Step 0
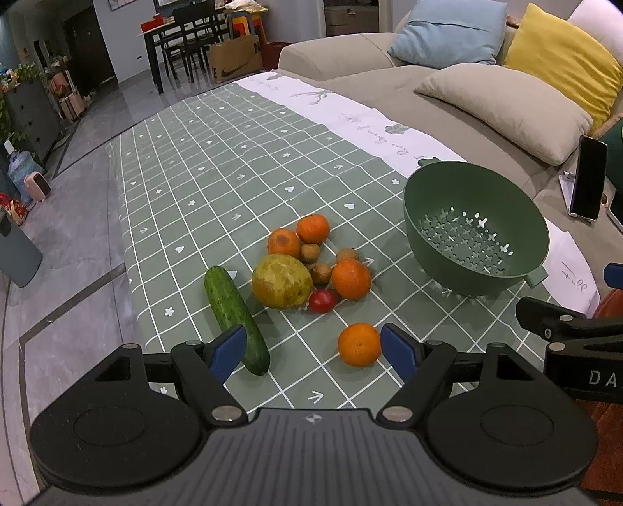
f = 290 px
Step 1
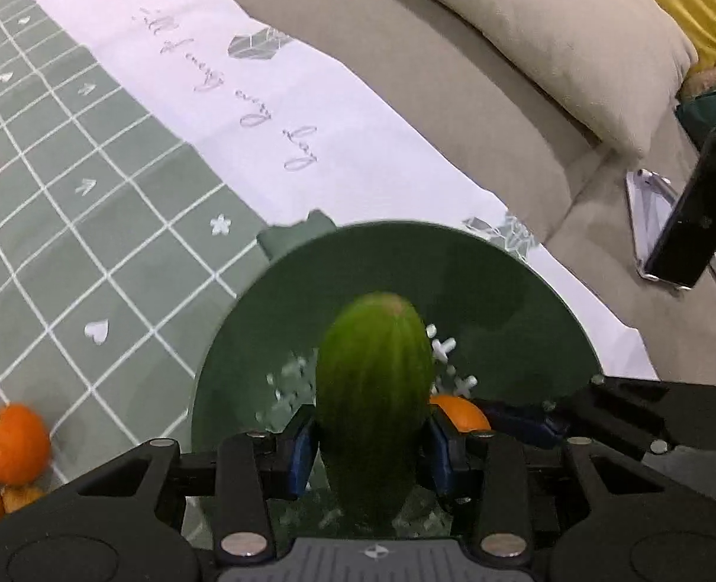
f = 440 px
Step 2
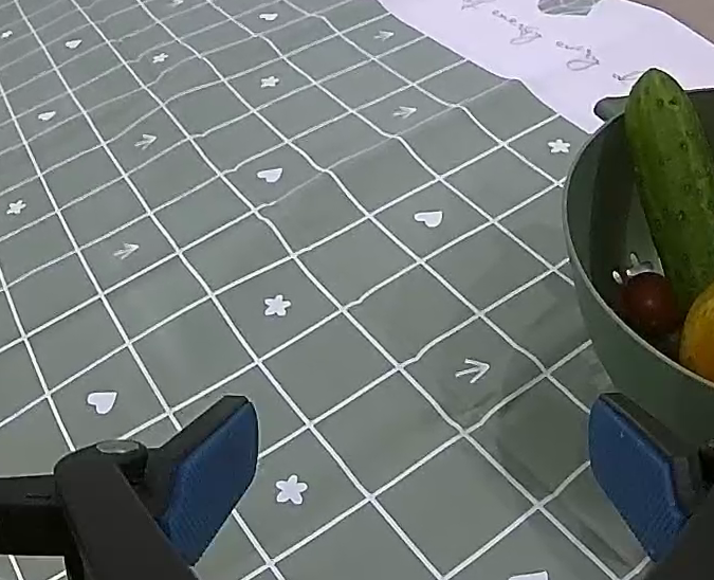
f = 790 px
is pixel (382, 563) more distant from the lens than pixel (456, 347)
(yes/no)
No

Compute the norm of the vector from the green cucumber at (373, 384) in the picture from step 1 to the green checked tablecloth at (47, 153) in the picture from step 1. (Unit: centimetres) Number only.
30.3

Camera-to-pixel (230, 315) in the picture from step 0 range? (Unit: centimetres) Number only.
29.7

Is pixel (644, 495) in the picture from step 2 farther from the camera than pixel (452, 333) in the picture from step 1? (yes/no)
No

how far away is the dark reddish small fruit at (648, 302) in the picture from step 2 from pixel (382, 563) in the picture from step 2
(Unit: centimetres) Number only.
16.0

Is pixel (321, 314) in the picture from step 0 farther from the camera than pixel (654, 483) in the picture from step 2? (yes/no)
Yes

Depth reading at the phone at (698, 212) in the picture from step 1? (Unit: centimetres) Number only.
30.2

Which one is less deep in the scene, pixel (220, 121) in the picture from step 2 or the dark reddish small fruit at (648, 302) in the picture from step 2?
dark reddish small fruit at (648, 302) in the picture from step 2

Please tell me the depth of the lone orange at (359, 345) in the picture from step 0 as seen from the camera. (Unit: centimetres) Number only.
26.6

